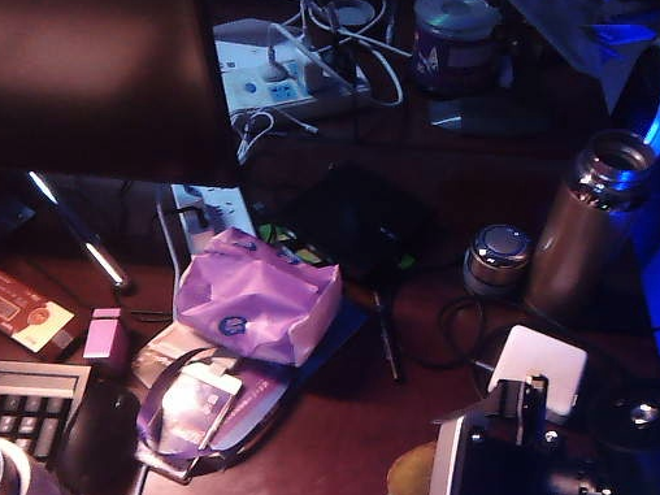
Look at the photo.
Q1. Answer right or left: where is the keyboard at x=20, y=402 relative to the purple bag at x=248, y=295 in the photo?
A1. left

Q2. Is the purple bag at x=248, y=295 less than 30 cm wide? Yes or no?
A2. yes

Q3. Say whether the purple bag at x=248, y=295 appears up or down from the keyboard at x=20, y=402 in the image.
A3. up

